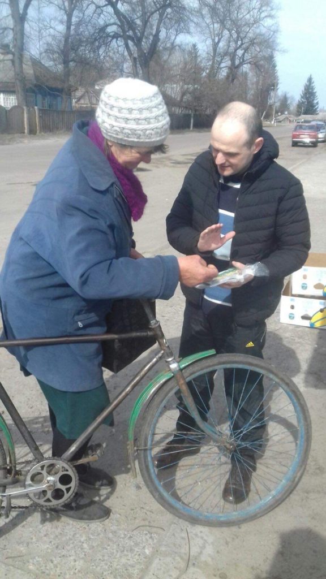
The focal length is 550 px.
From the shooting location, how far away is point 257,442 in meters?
2.78

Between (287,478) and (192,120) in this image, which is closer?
(287,478)

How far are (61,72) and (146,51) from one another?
11.6 meters

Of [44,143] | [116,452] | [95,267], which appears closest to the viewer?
[95,267]

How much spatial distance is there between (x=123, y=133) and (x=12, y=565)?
5.98 ft

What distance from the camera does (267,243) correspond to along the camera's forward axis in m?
2.57

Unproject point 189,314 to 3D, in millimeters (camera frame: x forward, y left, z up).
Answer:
(2852, -140, -128)

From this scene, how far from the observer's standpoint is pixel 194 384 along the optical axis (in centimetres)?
273

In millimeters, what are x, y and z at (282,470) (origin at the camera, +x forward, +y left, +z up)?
(2922, -635, -967)

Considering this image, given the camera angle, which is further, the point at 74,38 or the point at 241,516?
the point at 74,38

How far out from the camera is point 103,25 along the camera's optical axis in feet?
107

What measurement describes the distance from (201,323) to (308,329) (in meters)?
2.23

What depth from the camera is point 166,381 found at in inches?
93.1

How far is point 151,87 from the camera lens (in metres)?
2.01

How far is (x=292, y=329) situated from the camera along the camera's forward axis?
473cm

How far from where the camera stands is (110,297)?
6.50ft

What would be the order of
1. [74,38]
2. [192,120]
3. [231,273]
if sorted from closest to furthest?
[231,273] → [74,38] → [192,120]

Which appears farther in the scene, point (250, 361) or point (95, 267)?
point (250, 361)

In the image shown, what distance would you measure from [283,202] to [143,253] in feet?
14.9

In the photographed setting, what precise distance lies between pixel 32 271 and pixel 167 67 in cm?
4896

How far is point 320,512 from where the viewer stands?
2.65 metres

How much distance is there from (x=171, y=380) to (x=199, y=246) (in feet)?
1.95

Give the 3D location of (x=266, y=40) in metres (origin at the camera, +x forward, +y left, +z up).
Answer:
(56.56, -10.66, 25.67)
